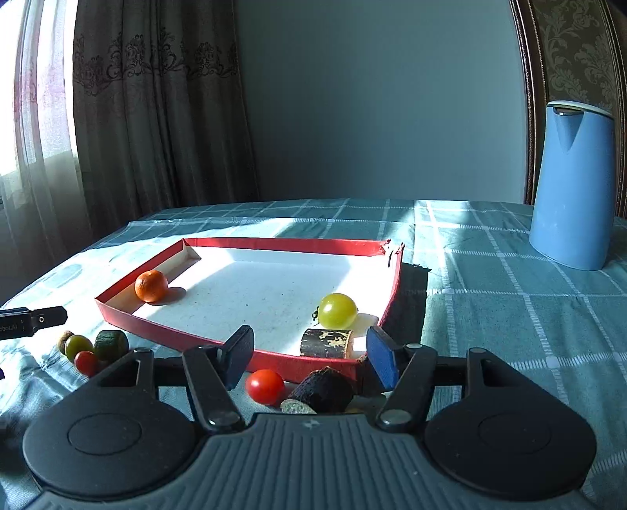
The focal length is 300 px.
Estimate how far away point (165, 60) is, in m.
0.840
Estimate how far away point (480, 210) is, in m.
0.510
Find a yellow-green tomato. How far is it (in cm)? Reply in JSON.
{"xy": [338, 311], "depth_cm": 23.8}
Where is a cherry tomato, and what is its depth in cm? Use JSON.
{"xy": [265, 387], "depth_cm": 18.2}
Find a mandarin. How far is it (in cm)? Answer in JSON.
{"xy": [151, 285], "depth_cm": 31.5}
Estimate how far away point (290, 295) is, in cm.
31.2
